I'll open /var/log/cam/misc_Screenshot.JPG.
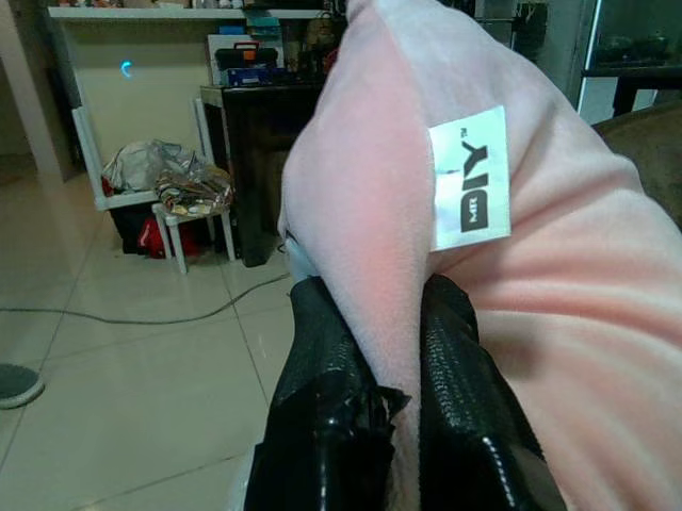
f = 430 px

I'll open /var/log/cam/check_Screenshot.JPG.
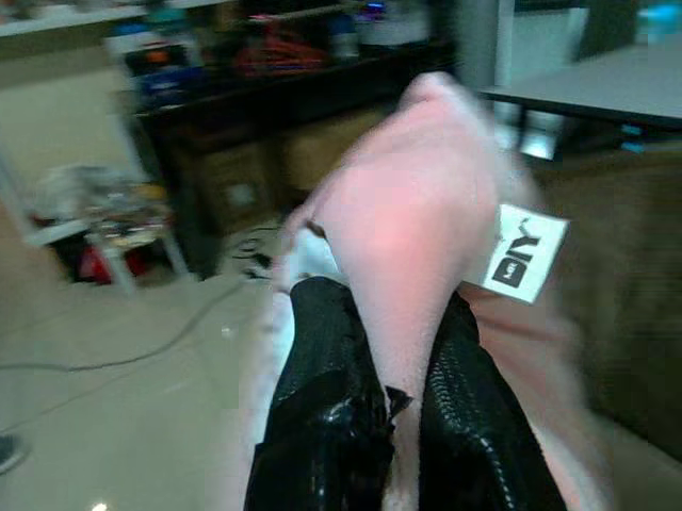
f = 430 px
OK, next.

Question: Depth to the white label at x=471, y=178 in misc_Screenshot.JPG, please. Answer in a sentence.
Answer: The range from the camera to the white label at x=471, y=178 in misc_Screenshot.JPG is 103mm.

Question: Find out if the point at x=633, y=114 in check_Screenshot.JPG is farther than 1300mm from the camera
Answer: No.

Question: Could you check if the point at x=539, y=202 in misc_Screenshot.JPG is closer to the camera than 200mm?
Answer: Yes.

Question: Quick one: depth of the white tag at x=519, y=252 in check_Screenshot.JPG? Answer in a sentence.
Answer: Looking through the camera, the white tag at x=519, y=252 in check_Screenshot.JPG is about 90mm away.

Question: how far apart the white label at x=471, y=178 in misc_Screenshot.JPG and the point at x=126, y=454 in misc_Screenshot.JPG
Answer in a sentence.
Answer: The vector from the white label at x=471, y=178 in misc_Screenshot.JPG to the point at x=126, y=454 in misc_Screenshot.JPG has a length of 1068mm.

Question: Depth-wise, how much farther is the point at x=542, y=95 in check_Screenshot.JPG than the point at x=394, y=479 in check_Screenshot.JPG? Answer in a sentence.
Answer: Behind the point at x=394, y=479 in check_Screenshot.JPG, at a greater camera distance, sits the point at x=542, y=95 in check_Screenshot.JPG, by 802mm.

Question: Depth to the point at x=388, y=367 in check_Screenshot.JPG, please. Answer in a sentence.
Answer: The scene depth at the point at x=388, y=367 in check_Screenshot.JPG is 63mm.

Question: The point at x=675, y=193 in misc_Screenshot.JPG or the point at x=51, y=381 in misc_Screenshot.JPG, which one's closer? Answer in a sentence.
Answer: Between the point at x=51, y=381 in misc_Screenshot.JPG and the point at x=675, y=193 in misc_Screenshot.JPG, the lens is nearest to the point at x=675, y=193 in misc_Screenshot.JPG.

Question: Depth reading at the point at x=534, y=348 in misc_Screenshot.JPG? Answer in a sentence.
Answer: Measured from the camera, the point at x=534, y=348 in misc_Screenshot.JPG is 99mm away.

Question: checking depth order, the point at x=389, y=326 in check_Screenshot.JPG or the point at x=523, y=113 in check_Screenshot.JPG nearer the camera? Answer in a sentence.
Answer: Of the point at x=389, y=326 in check_Screenshot.JPG and the point at x=523, y=113 in check_Screenshot.JPG, the one in front from the camera's view is the point at x=389, y=326 in check_Screenshot.JPG.

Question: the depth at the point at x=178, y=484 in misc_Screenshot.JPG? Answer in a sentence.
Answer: Judging by eye, the point at x=178, y=484 in misc_Screenshot.JPG is 863mm from the camera.

